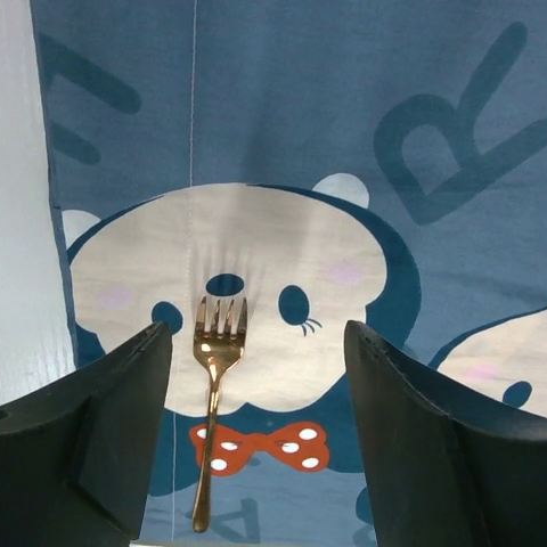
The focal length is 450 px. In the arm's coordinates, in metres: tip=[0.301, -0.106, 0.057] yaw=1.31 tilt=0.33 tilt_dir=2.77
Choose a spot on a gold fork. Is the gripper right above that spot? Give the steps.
Gold fork: at (218, 350)
Where the gripper would land: (253, 269)
Gap right in the image ≈ -0.017 m
Gap up in the image ≈ -0.044 m
Image right, in the arm's axes = (cos(yaw), sin(yaw)) = (cos(1.31), sin(1.31)) = (0.258, 0.966)
Image up, in the arm's axes = (-sin(yaw), cos(yaw)) = (-0.966, 0.258)
Move = gap right × image right + gap up × image up = -0.017 × (0.258, 0.966) + (-0.044) × (-0.966, 0.258) = (0.038, -0.028) m
New position = tip + move = (0.301, -0.106) + (0.038, -0.028) = (0.339, -0.134) m
Length of the move = √(0.038² + (-0.028)²) = 0.047 m
Lined up (within 0.02 m)? 0.047 ≥ 0.02, so no
